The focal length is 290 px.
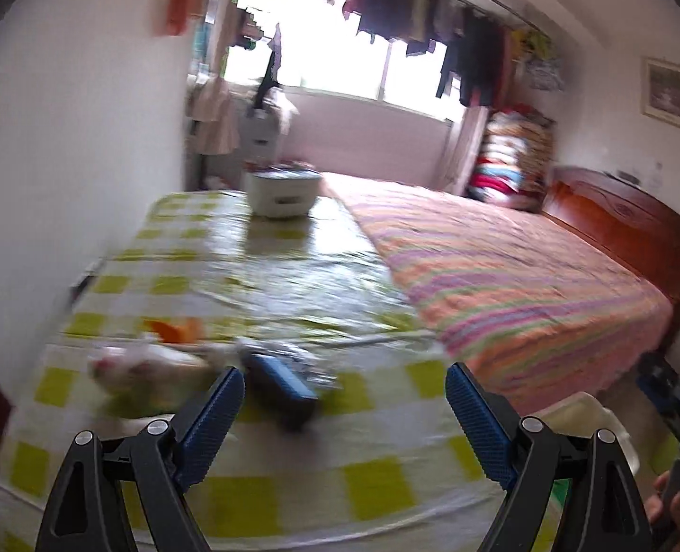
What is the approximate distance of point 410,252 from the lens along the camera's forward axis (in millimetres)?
665

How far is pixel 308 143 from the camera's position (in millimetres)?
2447

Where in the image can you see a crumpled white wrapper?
[141, 374]

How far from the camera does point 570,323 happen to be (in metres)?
0.480

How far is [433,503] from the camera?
7.04 inches

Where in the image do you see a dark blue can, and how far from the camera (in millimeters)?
(281, 388), 230 millimeters

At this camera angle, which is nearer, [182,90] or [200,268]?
[200,268]

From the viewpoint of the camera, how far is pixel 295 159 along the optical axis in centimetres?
249.4

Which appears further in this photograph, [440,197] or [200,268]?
[440,197]

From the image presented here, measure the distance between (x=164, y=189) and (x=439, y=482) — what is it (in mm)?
1441

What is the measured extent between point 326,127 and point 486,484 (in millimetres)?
2721

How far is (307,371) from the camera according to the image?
0.989 feet

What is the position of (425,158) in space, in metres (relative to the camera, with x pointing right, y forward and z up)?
(0.883, 2.752, 1.229)

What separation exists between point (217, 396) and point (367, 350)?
0.915 ft

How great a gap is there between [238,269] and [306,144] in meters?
2.303

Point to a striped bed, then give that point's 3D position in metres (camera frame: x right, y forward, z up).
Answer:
(511,289), at (0.378, 0.564, -0.026)

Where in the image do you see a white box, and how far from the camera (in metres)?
(281, 194), 0.686 metres

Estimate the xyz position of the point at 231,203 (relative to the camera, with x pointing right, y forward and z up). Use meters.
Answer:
(-0.322, 0.808, 0.218)

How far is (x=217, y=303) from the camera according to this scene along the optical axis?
1.259ft

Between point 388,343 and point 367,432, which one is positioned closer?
point 367,432

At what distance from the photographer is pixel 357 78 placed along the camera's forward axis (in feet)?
7.383

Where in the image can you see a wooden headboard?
(629, 232)

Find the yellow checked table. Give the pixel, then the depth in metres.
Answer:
(269, 270), 0.491 metres
